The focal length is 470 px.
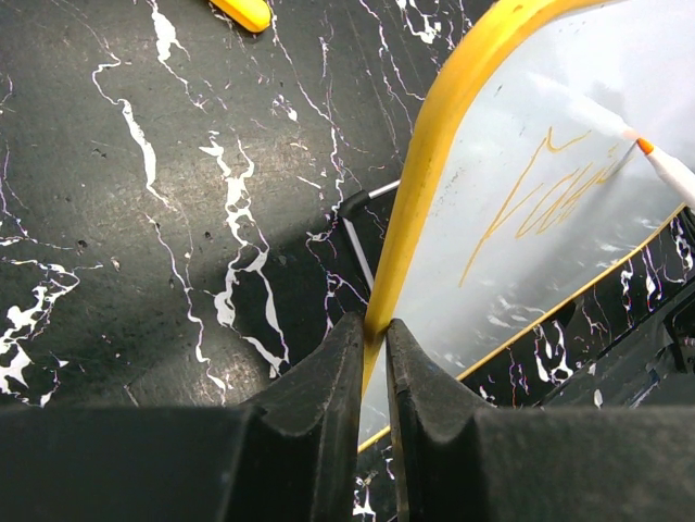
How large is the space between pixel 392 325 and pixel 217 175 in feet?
0.64

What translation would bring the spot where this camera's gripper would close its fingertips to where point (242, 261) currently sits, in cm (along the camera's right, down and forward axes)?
(-7.1, -1.9, 14.2)

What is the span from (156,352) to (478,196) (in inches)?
8.59

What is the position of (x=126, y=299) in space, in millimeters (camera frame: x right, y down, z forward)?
(-120, 21, 263)

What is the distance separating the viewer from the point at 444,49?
365 mm

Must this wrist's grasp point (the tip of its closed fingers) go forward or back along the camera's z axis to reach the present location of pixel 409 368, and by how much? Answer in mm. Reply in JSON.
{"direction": "back", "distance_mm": 53}

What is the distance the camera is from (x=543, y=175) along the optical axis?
0.417 ft

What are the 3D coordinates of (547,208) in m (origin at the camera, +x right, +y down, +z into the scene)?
(0.068, -0.018, 0.153)

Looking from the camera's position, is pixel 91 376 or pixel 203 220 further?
pixel 203 220

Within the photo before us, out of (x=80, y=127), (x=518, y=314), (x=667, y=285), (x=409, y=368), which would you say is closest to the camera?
(x=409, y=368)

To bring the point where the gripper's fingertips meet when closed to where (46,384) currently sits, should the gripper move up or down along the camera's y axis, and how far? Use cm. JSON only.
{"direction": "down", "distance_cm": 4.3}

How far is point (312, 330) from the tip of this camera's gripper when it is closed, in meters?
0.16

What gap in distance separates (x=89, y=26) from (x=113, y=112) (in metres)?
0.05

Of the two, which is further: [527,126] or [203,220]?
[203,220]

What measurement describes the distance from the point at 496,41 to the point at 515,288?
0.15 meters

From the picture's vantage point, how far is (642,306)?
461mm

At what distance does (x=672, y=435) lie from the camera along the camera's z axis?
31 mm

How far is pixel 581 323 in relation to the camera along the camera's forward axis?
16.52 inches

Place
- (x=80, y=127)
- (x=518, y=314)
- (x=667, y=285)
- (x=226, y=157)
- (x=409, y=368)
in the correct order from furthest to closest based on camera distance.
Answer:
(x=667, y=285) → (x=226, y=157) → (x=80, y=127) → (x=518, y=314) → (x=409, y=368)

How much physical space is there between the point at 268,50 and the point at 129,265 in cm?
15.8

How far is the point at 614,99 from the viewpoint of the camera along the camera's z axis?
0.12 m

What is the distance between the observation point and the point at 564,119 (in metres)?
0.11

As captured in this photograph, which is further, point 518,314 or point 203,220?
point 203,220

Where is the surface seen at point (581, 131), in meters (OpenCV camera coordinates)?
(0.063, -0.035, 0.121)

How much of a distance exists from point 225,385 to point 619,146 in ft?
0.78

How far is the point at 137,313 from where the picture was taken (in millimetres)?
265

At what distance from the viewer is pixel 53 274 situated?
0.817ft
